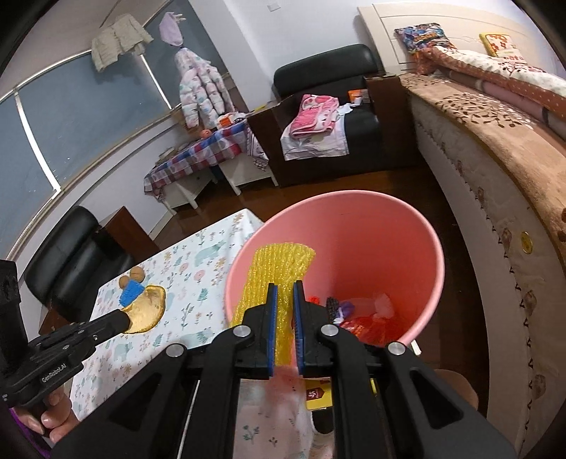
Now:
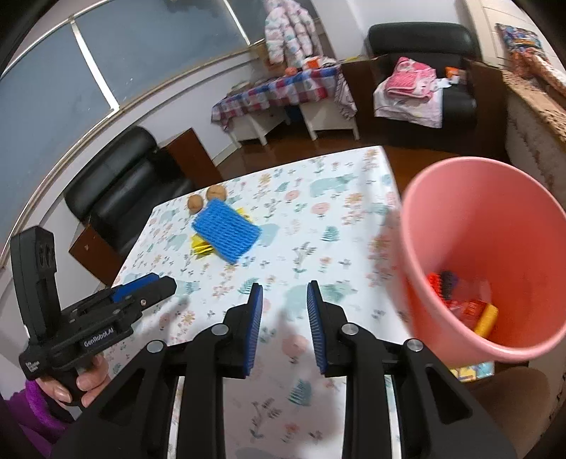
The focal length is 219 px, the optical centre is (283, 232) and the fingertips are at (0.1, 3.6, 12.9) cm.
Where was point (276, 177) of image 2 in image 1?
[174, 253]
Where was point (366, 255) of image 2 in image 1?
[222, 306]
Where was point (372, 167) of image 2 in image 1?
[235, 232]
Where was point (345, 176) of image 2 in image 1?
[218, 243]
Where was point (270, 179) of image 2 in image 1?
[171, 256]
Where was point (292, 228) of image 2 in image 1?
[181, 294]
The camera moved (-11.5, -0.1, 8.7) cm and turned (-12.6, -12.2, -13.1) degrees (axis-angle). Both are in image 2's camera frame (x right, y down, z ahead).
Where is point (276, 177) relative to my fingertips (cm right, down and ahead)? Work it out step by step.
Match in image 1: (174, 253)
Lens distortion: too large to triangulate
Estimated depth ≈ 35.6 cm
Right of the camera ≈ -1.3 cm
Down from the camera ≈ -9.3 cm
Offset = (right, down, depth) - fingertips = (-1.3, -9.3, 35.6) - (0.1, 3.6, 12.9) = (-1.4, -12.9, 22.7) cm
Would closing now pinch that exact spot? no
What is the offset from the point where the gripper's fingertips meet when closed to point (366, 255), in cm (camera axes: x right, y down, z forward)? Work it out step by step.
Match in image 1: (222, 306)
Lens distortion: too large to triangulate
Estimated depth ≈ 20.1 cm
Right of the camera ≈ 8.0 cm
Down from the camera ≈ 2.2 cm
Offset = (right, down, depth) - fingertips = (8.0, 2.2, 20.1) - (0.1, 3.6, 12.9) = (7.9, -1.4, 7.2) cm
Would closing now pinch that exact spot? no
